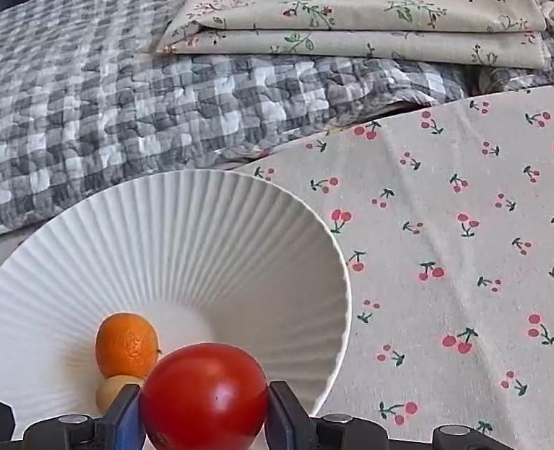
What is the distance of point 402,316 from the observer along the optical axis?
269mm

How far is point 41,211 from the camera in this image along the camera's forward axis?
15.03 inches

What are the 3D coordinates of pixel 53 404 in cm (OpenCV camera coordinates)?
(-11.4, 9.3, 25.0)

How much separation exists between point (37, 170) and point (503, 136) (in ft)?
1.109

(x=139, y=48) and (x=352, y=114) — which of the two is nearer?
(x=352, y=114)

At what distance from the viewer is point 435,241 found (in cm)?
29.8

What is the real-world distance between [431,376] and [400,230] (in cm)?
9.7

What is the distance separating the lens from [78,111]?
40.4cm

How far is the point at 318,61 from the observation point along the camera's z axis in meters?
0.393

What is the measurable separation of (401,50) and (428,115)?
0.062m

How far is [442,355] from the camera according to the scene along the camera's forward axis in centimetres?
24.8

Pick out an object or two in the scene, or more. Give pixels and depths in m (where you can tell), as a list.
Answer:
- small tan fruit (112, 389)
- grey checked quilt (33, 128): 0.399 m
- red tomato (203, 407): 0.119 m

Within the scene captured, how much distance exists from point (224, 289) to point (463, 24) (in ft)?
0.868

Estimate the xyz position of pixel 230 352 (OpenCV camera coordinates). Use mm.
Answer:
(-11, 31, 131)

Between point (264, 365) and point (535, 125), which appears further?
point (535, 125)

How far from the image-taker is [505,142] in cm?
32.7

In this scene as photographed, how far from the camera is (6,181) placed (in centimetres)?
38.6

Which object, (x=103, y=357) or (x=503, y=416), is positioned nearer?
(x=503, y=416)
